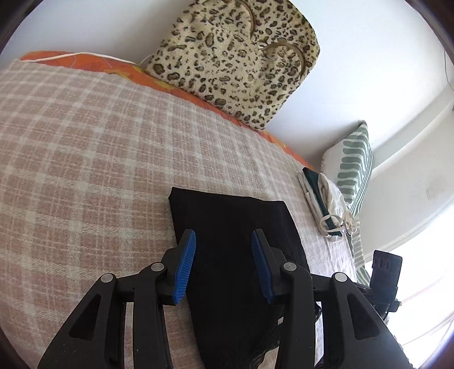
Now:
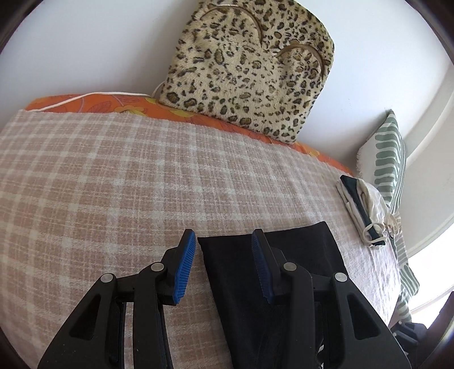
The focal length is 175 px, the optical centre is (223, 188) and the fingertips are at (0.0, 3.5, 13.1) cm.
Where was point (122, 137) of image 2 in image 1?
[107, 93]
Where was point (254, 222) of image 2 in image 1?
[216, 186]
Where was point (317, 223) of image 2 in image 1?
[275, 201]
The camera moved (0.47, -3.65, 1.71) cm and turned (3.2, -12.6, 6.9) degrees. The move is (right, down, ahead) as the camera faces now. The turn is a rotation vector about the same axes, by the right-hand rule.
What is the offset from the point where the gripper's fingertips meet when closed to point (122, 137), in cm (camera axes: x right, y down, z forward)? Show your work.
In image 1: (107, 93)
Lens distortion: too large to triangulate
Depth by eye ≈ 21.6 cm
Right of the camera ≈ -14.7 cm
Down from the camera ≈ -7.4 cm
From the fingertips = (right, down, depth) − fingertips = (-14.7, -7.4, 21.6) − (0.0, 3.5, 13.1) = (-14.7, -10.9, 8.5) cm
Would closing now pinch that exact spot? no
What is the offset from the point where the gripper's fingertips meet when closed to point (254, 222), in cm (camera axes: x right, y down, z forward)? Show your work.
In image 1: (216, 186)
Lens distortion: small
Corrected for the turn = (216, 186) rotated by (-3.2, 12.6, -6.9) degrees = (255, 194)
Parallax in y = 194 − 222 = -28 px
Pixels from centre = 194 − 188 = 6 px
Depth = (focal length × move down − pixels from centre × move ahead) / parallax = (175 × (-3.65) − 6 × 1.71) / (-28) = (-638.75 − 10.26) / (-28) = -649.01 / (-28) = 23.2 cm
Right of the camera = (x − centre x) × depth / focal length = (254 − 223) × 23.2 / 175 = 4.1 cm
Down from the camera = (y − centre y) × depth / focal length = (222 − 188) × 23.2 / 175 = 4.5 cm
From the fingertips = (right, down, depth) − fingertips = (4.1, 4.5, 23.2) − (0.0, 3.5, 13.1) = (4.1, 1.0, 10.1) cm
Would closing now pinch that exact spot? no
